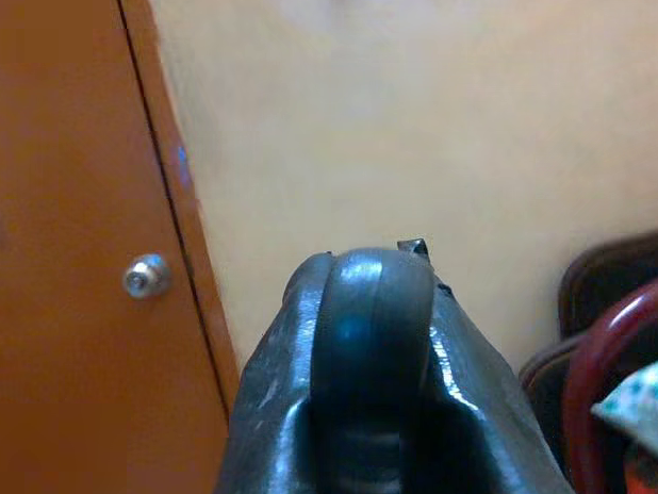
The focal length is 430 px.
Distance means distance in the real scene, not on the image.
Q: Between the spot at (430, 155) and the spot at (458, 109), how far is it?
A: 75 millimetres.
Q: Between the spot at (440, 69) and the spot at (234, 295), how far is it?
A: 443 millimetres.
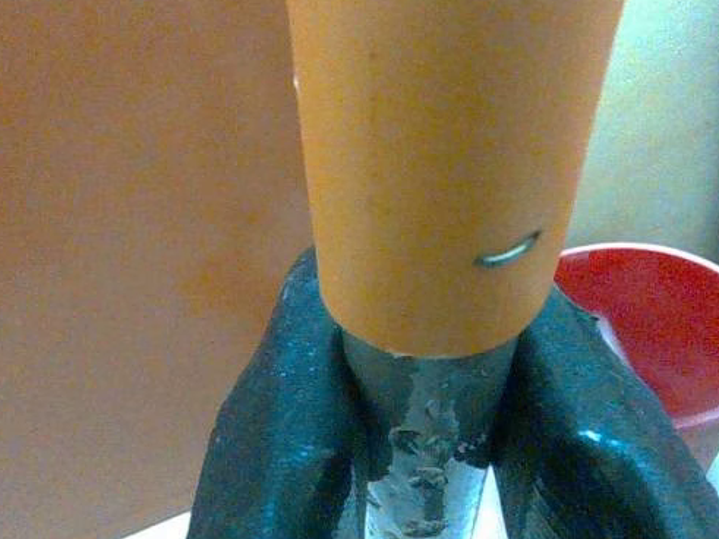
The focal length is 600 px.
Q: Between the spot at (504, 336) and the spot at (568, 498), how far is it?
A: 19 millimetres.
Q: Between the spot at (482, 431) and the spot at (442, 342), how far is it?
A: 19 millimetres.
